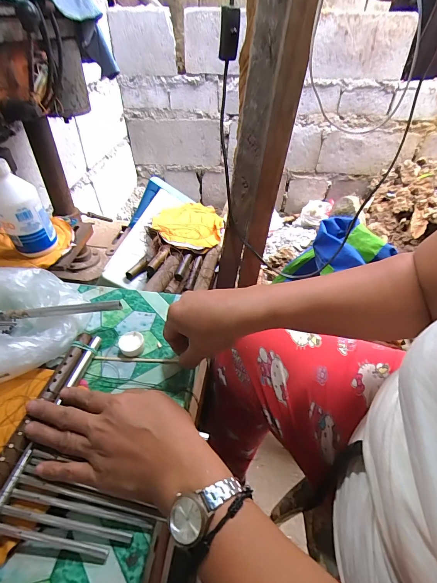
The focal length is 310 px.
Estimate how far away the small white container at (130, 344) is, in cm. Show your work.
Endpoints: (117, 344), (144, 344)
Real size ≈ 3.4 cm
Size in the image = 144 - 117 = 27 px
Distance from the camera = focal length * real size / size in the image = 310 * 3.4 / 27 = 39.0 cm
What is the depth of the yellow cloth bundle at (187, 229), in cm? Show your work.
Endpoints: (152, 219), (223, 233)
Real size ≈ 16.7 cm
Size in the image = sqrt((223 - 152)^2 + (233 - 219)^2) = 72 px
Distance from the camera = focal length * real size / size in the image = 310 * 16.7 / 72 = 71.9 cm
